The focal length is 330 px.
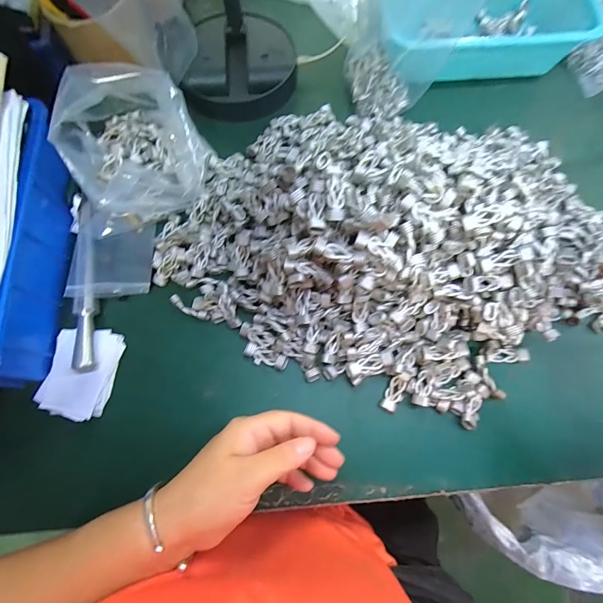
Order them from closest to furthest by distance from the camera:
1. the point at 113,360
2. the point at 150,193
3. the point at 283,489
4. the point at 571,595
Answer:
1. the point at 283,489
2. the point at 113,360
3. the point at 150,193
4. the point at 571,595

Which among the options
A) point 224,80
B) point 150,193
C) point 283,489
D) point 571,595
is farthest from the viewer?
point 571,595

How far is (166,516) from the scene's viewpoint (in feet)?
0.688

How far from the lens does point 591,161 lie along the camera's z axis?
43.1 centimetres

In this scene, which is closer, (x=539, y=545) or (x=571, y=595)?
(x=539, y=545)

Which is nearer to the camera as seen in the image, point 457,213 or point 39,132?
point 457,213

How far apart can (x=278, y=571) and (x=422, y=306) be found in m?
0.241

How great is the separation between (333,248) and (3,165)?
0.304 meters

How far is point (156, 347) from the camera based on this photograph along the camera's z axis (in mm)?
360

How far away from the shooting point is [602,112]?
1.476 feet

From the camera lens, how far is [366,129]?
0.361 metres

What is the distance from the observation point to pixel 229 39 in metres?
0.460

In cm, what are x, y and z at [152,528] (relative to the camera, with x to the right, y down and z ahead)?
(-9.4, 14.4, 20.9)

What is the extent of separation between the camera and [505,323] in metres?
0.308

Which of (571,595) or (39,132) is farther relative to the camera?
(571,595)

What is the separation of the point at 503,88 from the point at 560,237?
0.290 m

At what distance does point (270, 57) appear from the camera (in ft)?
1.444

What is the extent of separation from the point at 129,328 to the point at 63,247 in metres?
0.117

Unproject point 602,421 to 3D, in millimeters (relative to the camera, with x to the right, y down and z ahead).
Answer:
(297, 119, 326)

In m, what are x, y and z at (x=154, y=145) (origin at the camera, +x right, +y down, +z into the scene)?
(-0.162, -0.172, 0.364)

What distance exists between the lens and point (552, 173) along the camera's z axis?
1.305 feet

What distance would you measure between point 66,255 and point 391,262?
35.3cm

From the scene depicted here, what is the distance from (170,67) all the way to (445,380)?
466 millimetres
